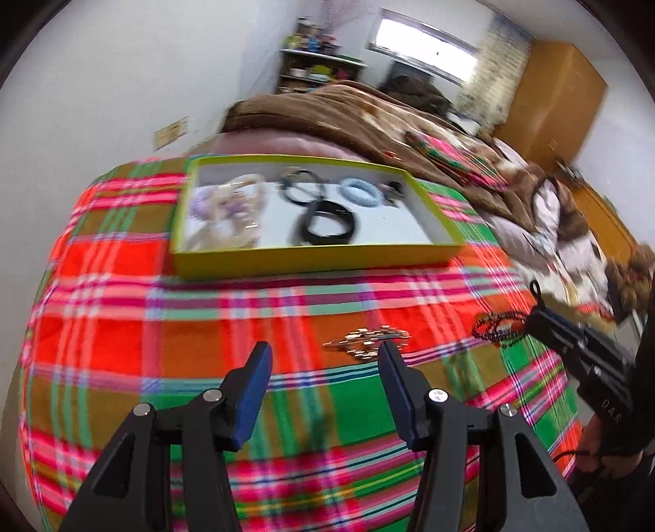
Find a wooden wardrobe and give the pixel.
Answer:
(549, 94)

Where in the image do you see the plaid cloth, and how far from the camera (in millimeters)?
(122, 286), 150 millimeters

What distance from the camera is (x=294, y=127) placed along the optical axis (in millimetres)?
413

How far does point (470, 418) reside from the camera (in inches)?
2.58

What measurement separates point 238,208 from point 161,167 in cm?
18.1

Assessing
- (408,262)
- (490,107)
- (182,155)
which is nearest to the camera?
(408,262)

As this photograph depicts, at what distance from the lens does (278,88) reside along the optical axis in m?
1.76

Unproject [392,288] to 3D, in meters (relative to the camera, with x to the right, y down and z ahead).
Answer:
(0.061, 0.006, 0.218)

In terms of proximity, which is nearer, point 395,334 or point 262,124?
point 395,334

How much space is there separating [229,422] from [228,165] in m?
0.27

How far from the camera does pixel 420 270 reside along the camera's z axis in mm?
245

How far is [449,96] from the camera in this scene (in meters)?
1.77

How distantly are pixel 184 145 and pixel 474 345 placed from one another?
1.40 metres

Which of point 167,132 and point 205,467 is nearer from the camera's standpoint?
point 205,467

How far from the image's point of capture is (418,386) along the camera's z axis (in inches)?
3.19

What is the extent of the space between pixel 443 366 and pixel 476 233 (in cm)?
25.8

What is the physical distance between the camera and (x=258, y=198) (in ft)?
0.65

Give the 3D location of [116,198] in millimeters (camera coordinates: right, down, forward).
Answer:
(-240, -97, 205)

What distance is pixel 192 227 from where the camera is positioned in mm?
208
